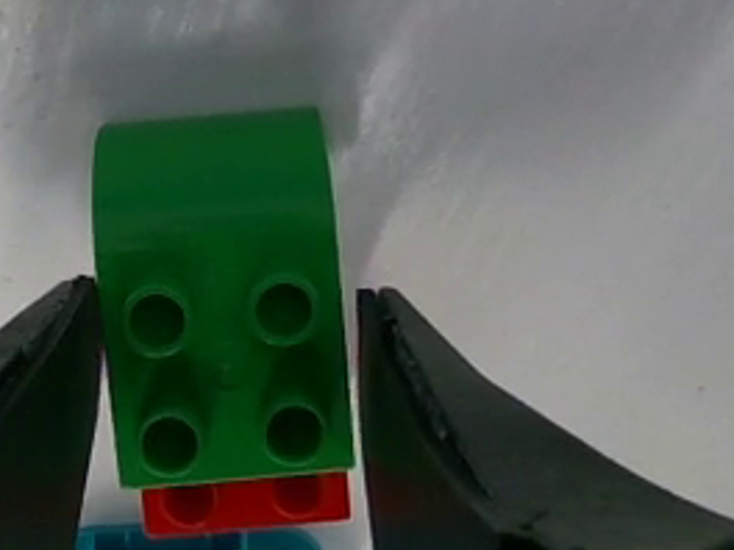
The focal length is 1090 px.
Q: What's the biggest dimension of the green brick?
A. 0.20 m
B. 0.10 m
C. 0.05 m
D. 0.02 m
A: C.
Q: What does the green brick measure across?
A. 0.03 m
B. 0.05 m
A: A.
